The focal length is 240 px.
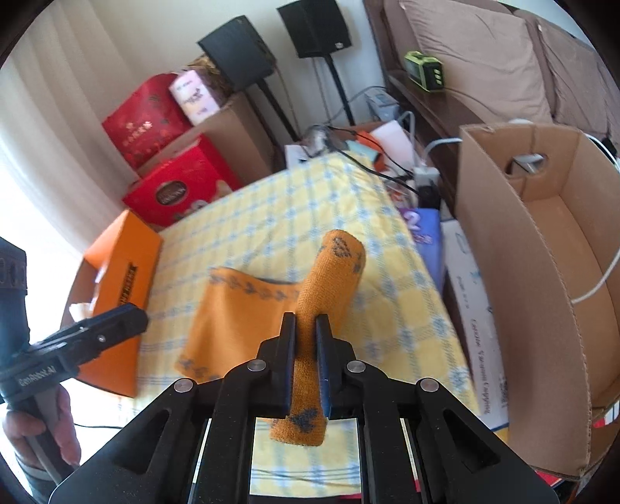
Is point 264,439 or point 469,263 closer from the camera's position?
point 264,439

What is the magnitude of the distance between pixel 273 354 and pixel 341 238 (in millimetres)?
87

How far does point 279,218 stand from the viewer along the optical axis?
0.985ft

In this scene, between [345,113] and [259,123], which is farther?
[345,113]

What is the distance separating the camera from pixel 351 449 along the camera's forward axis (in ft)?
0.42

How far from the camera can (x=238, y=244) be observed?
0.994 feet

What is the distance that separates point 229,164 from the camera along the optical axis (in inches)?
25.36

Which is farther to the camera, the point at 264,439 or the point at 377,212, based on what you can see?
the point at 377,212

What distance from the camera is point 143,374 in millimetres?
237

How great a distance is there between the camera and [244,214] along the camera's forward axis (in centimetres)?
33.5

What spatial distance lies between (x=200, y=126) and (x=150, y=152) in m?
0.18

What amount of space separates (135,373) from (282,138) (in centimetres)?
91.5

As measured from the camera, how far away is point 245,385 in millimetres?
67

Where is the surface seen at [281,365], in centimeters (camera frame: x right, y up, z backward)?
(-0.8, -3.9, -8.0)

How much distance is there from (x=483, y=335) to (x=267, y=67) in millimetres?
762

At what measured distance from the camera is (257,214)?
32.3 cm

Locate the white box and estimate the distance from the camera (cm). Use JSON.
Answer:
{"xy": [477, 330], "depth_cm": 20.8}

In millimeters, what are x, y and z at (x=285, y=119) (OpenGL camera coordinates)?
(-64, 476, -729)
